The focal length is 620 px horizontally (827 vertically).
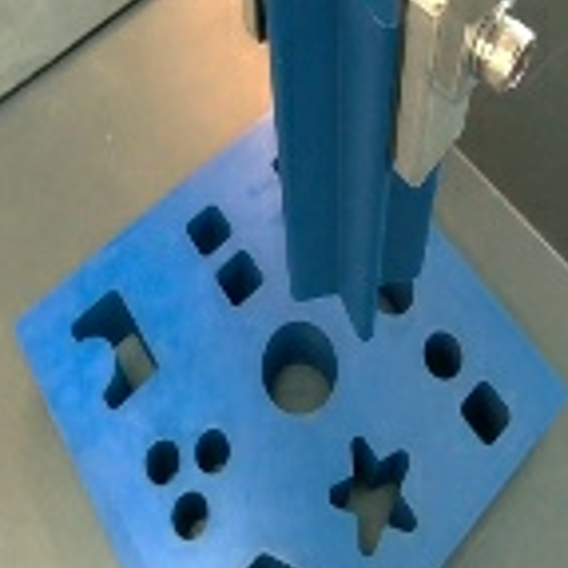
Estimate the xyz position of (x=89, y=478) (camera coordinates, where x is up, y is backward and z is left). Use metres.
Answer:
(-0.075, -0.337, 0.101)

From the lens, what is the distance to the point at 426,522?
326 millimetres

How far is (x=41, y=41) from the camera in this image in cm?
49.6

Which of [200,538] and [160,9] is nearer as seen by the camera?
[200,538]

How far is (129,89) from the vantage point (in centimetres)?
48.8

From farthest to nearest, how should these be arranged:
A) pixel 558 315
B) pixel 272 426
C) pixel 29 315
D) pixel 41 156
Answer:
pixel 41 156 → pixel 558 315 → pixel 29 315 → pixel 272 426

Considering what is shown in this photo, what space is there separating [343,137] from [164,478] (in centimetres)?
25.9

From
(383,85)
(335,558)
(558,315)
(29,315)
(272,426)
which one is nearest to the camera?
(383,85)

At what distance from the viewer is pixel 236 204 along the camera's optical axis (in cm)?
39.4

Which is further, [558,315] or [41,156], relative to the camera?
[41,156]

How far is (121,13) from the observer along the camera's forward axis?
0.518 meters

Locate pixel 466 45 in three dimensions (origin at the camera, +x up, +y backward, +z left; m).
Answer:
(0.031, -0.103, -0.032)

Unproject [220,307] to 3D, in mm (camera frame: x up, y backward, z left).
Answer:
(-10, -370, 37)

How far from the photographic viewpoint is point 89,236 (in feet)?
1.451

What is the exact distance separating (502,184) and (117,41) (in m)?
0.320

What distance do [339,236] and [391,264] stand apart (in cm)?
1.7

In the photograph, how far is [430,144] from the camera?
0.121 m

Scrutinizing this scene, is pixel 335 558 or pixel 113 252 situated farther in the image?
pixel 113 252

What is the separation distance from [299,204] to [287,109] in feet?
0.076

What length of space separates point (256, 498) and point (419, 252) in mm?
195

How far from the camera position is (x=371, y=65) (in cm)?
11.5

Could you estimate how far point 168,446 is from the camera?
1.141ft

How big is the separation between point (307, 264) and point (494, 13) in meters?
0.078
